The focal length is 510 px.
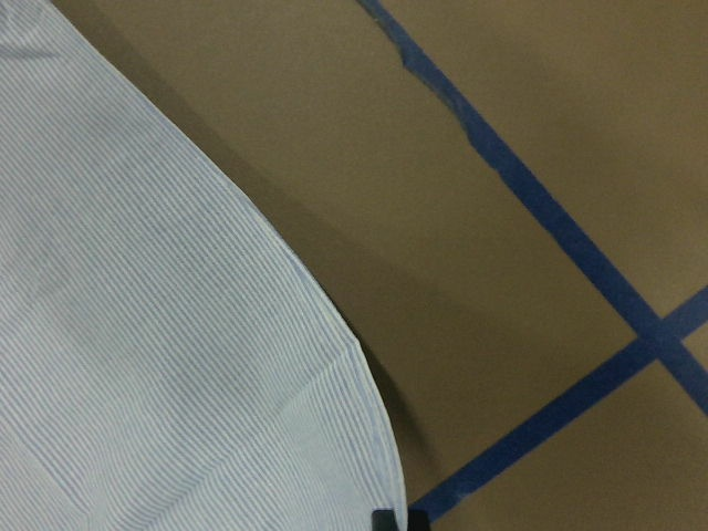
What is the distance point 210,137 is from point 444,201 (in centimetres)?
10.2

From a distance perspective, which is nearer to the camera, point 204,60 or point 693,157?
point 693,157

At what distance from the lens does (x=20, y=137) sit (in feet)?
0.704

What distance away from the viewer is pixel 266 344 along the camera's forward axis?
0.632 feet

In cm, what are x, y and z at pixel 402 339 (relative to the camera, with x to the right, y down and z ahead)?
(1.8, 2.9, 19.9)

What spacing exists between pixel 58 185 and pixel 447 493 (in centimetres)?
19.7

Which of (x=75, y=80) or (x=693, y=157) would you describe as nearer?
(x=693, y=157)

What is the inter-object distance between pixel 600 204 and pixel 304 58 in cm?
12.8

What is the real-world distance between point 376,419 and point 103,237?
5.04 inches

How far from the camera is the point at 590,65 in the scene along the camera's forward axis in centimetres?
18.8

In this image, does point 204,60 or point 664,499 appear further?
point 204,60

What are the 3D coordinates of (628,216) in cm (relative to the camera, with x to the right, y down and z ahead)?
(9.8, -1.7, 18.4)

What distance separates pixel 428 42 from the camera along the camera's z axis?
0.199 m

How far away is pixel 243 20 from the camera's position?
215mm

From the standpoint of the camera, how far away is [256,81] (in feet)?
0.700

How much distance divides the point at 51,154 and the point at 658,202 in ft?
0.776

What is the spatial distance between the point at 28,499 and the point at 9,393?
4.2cm

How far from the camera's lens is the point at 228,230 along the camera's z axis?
7.82 inches

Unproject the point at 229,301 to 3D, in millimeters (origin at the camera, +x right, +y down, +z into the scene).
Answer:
(-48, 14, 196)

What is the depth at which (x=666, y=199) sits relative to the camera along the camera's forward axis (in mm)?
182

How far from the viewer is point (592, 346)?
185mm
